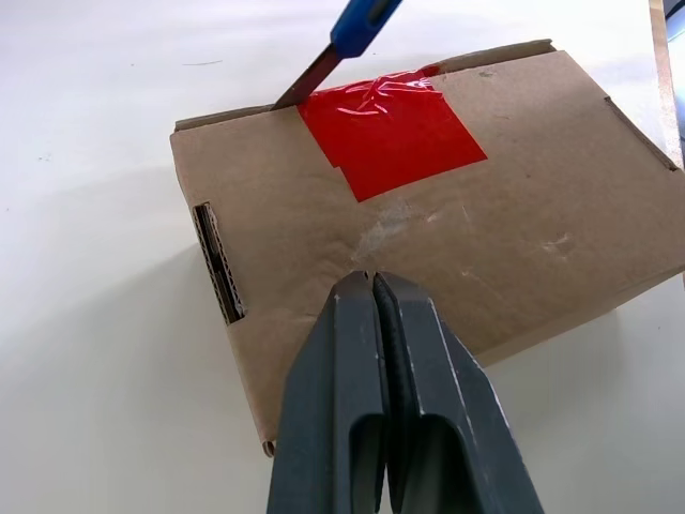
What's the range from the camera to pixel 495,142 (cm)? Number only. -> 13
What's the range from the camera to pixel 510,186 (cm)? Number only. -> 12
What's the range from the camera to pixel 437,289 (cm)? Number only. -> 10
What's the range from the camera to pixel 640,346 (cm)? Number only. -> 15
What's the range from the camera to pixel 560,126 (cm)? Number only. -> 14
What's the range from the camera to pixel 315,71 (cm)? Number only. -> 13
